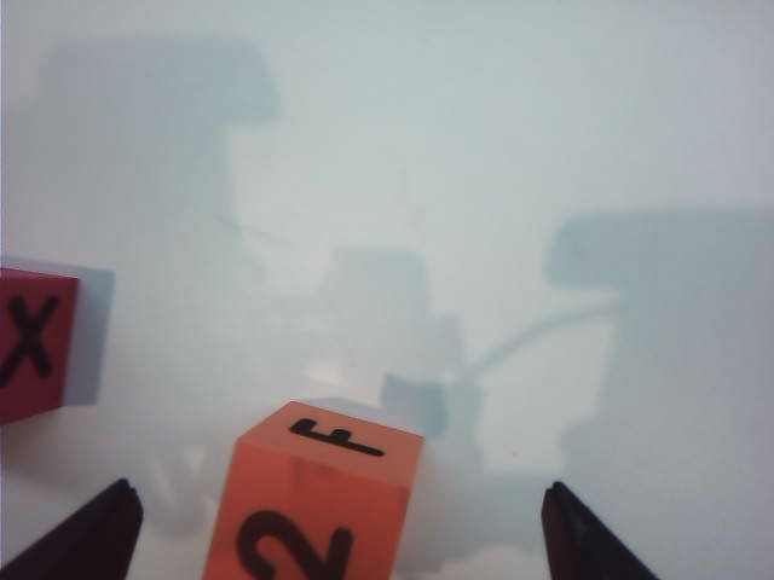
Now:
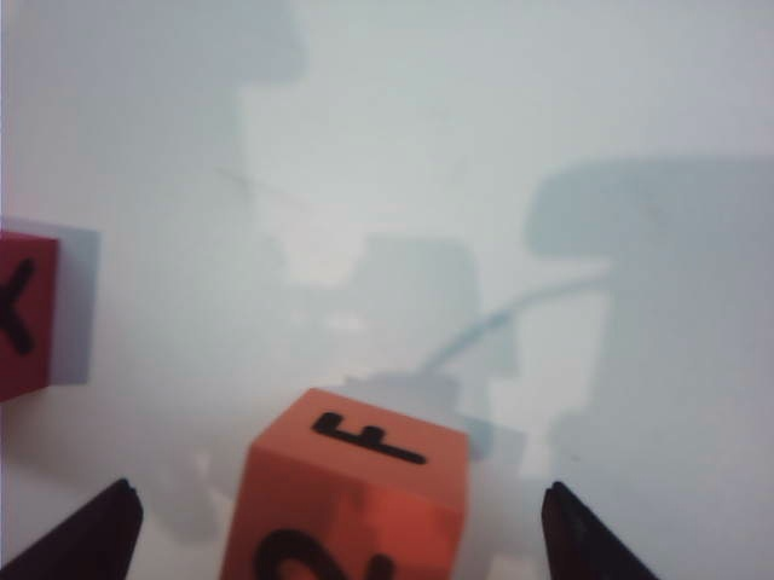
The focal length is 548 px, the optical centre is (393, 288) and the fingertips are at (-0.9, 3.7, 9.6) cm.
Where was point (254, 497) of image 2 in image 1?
[238, 484]
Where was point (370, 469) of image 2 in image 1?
[336, 459]
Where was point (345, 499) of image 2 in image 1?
[313, 482]
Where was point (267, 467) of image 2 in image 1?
[250, 458]
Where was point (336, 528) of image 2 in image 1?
[305, 507]
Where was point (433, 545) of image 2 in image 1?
[384, 518]
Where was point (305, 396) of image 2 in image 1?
[286, 407]
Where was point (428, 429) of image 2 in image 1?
[388, 432]
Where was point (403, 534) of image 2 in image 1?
[360, 510]
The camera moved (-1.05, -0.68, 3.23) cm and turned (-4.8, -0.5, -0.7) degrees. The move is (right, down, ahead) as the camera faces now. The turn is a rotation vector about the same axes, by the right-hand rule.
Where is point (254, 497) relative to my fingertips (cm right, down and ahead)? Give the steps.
Match in image 1: (238, 484)
Lens distortion: small
Corrected for the turn = (238, 484) rotated by (4.8, 0.5, 0.7) degrees = (245, 431)
Parallax in y = 431 - 497 = -66 px
Pixels from centre = 431 - 288 = 143 px
Depth = (focal length · move down - pixels from centre · move ahead) / parallax = (548 · (-0.68) - 143 · 3.23) / (-66) = (-372.64 - 461.89) / (-66) = -834.53 / (-66) = 12.6 cm
Right of the camera = (x - centre x) · depth / focal length = (254 - 393) · 12.6 / 548 = -3.2 cm
Down from the camera = (y - centre y) · depth / focal length = (497 - 288) · 12.6 / 548 = 4.8 cm
From the fingertips = (right, down, depth) - fingertips = (-3.2, 4.8, 12.6) - (-0.9, 3.7, 9.6) = (-2.3, 1.1, 3.0) cm
Between the fingers? no
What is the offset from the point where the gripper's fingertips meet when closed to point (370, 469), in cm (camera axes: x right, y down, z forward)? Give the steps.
Match in image 1: (336, 459)
Lens distortion: small
Corrected for the turn = (336, 459) rotated by (4.8, 0.5, 0.7) degrees = (340, 409)
Parallax in y = 409 - 469 = -60 px
Pixels from centre = 409 - 288 = 121 px
Depth = (focal length · move down - pixels from centre · move ahead) / parallax = (548 · (-0.68) - 121 · 3.23) / (-60) = (-372.64 - 390.83) / (-60) = -763.47 / (-60) = 12.7 cm
Right of the camera = (x - centre x) · depth / focal length = (370 - 393) · 12.7 / 548 = -0.5 cm
Down from the camera = (y - centre y) · depth / focal length = (469 - 288) · 12.7 / 548 = 4.2 cm
From the fingertips = (right, down, depth) - fingertips = (-0.5, 4.2, 12.7) - (-0.9, 3.7, 9.6) = (0.4, 0.5, 3.1) cm
Between the fingers? no
